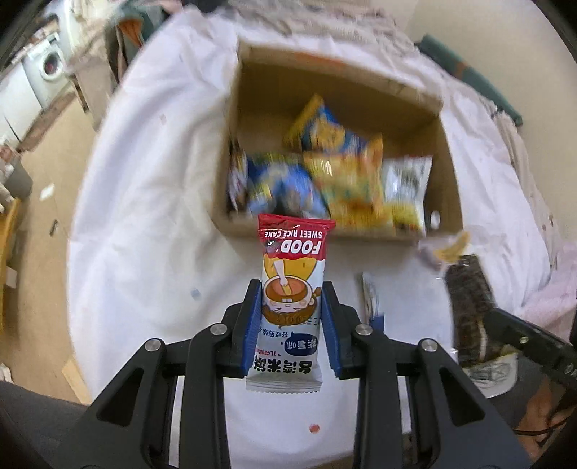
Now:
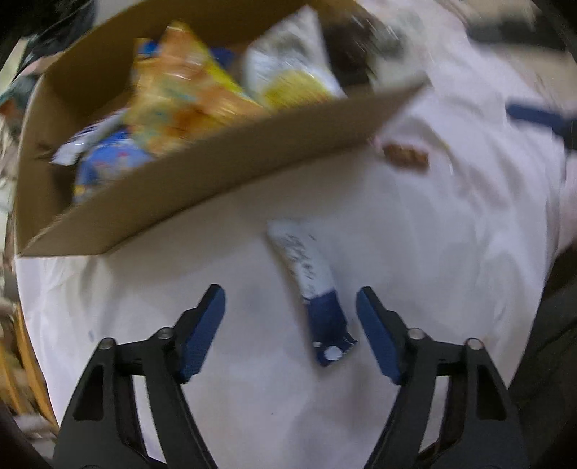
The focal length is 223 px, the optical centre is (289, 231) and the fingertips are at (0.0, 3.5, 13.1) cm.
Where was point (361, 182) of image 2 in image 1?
[405, 266]
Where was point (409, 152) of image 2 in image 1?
[433, 259]
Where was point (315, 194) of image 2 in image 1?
[383, 263]
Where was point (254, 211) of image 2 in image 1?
[354, 261]
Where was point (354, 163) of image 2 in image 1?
[404, 253]
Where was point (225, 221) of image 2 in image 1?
[339, 260]
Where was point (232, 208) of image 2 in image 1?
[344, 254]
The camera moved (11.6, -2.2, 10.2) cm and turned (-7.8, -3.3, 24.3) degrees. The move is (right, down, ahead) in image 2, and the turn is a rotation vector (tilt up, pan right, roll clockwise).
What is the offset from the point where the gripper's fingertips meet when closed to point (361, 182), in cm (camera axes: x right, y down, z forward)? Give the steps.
Match in image 1: (405, 266)
Lens distortion: too large to triangulate
Estimated depth ≈ 15.6 cm
Right of the camera ≈ 5.3 cm
Down from the camera ≈ -3.6 cm
From the fingertips = (right, down, depth) − fingertips = (5.3, -3.6, 15.6) − (0.0, 3.5, 13.1) = (5.3, -7.1, 2.5) cm
Would the fingertips close on that exact spot? no
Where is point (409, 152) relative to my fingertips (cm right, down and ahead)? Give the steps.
Match in image 1: (433, 259)
Lens distortion: too large to triangulate
Estimated depth ≈ 15.9 cm
Right of the camera ≈ 10.0 cm
Down from the camera ≈ -6.6 cm
From the fingertips = (right, down, depth) − fingertips = (10.0, -6.6, 15.9) − (0.0, 3.5, 13.1) = (10.0, -10.1, 2.8) cm
Would the fingertips close on that exact spot? no
